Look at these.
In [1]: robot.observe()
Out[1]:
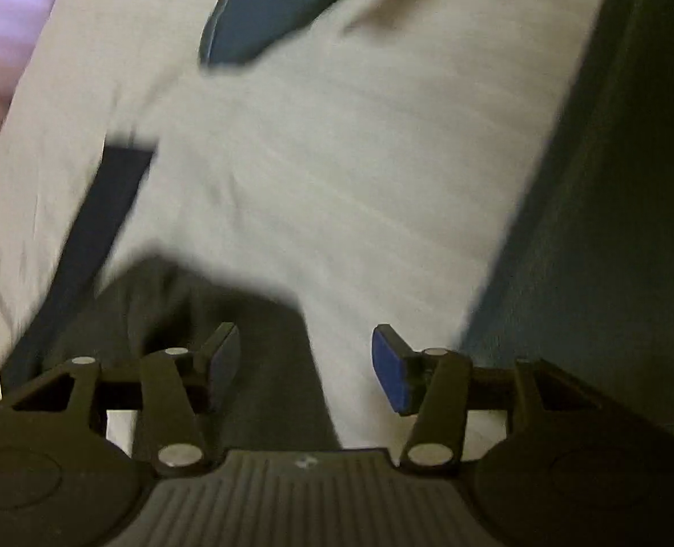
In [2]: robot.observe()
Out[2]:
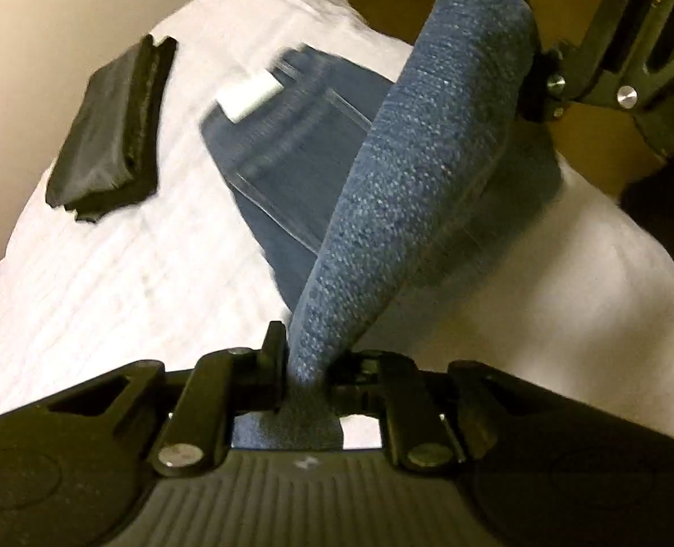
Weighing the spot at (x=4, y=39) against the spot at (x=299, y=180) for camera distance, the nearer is the spot at (x=299, y=180).
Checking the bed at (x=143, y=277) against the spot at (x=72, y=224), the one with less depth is the bed at (x=143, y=277).
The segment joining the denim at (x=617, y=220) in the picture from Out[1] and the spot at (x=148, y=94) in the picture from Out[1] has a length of 439 mm.
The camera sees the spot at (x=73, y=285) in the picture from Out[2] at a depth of 670 mm.
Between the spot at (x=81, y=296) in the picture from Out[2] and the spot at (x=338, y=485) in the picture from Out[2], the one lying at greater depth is the spot at (x=81, y=296) in the picture from Out[2].
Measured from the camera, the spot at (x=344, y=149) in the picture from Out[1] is 263 mm away.
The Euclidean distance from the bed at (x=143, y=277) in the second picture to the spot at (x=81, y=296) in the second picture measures 194 mm.
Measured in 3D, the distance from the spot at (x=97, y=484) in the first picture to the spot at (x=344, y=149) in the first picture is 243 mm.
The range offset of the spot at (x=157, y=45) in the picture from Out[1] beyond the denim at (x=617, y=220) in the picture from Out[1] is 228 mm.
